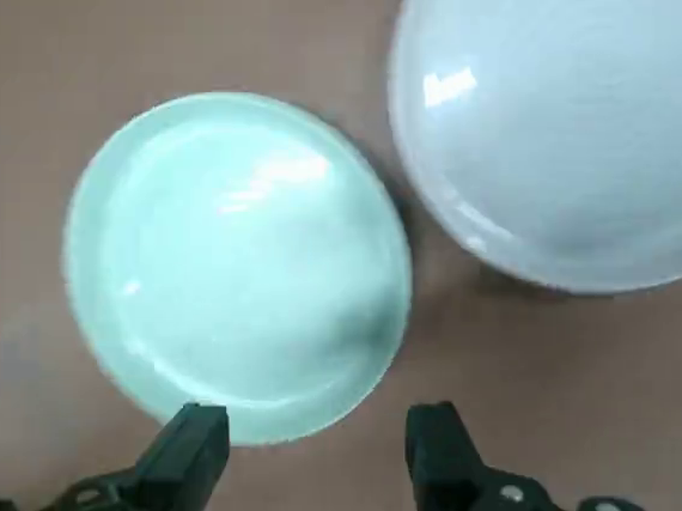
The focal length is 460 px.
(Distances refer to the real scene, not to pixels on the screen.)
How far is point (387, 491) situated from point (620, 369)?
14.6 centimetres

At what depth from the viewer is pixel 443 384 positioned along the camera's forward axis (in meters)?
0.249

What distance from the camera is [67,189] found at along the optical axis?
0.266 m

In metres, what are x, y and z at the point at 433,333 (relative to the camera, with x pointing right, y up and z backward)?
(0.049, -0.041, -0.244)

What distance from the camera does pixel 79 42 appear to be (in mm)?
247

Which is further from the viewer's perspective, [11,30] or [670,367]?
[11,30]

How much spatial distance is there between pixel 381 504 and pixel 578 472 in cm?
11.3

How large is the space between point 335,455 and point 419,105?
0.653ft

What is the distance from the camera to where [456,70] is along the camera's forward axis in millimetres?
215

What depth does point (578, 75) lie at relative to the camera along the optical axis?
0.207 meters

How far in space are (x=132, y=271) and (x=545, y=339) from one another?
0.755 feet

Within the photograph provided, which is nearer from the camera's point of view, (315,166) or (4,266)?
(315,166)

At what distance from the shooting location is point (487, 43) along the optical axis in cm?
21.1

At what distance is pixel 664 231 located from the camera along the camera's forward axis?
0.686 ft

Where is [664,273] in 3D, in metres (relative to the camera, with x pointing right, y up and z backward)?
(0.145, -0.008, -0.203)

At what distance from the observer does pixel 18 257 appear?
0.281 meters

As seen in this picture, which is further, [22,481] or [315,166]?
[22,481]

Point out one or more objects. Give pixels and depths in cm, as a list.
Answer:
- white plate [572,121]: 21.1 cm
- mint green plate [238,265]: 25.6 cm
